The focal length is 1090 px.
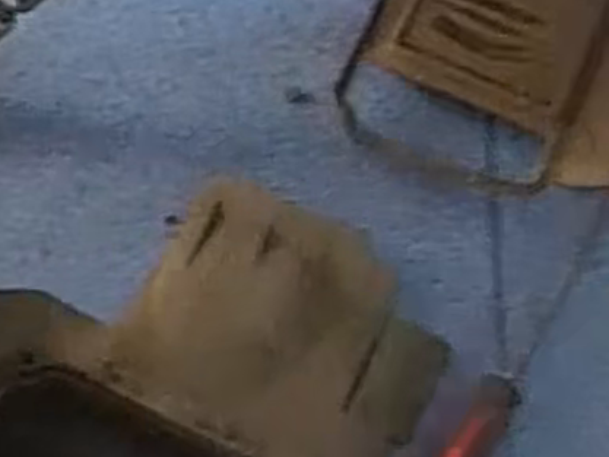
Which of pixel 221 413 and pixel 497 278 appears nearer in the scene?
pixel 221 413

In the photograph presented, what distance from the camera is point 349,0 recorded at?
58.7 centimetres

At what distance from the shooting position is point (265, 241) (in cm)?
53.8

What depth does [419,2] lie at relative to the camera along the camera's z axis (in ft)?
1.821

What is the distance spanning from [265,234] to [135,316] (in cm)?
7.6

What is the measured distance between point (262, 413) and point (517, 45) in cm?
21.9

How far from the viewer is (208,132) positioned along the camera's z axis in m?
0.563

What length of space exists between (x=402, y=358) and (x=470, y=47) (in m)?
0.157

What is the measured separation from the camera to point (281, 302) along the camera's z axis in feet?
1.739

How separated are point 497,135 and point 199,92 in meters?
0.152

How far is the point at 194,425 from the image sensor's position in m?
0.502

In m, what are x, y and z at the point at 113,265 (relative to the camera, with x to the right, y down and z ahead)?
(-0.095, 0.018, 0.540)

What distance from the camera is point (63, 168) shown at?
55.2 cm

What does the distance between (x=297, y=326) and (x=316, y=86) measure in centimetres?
12.9

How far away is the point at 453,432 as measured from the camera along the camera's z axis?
1.716 feet

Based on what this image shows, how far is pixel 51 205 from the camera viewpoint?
21.54 inches

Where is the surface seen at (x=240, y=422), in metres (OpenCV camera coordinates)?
(-0.030, 0.090, 0.504)

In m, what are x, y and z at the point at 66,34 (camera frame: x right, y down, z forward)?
(-0.124, -0.102, 0.566)

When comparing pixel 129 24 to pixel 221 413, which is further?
pixel 129 24

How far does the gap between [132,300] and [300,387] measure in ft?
0.303
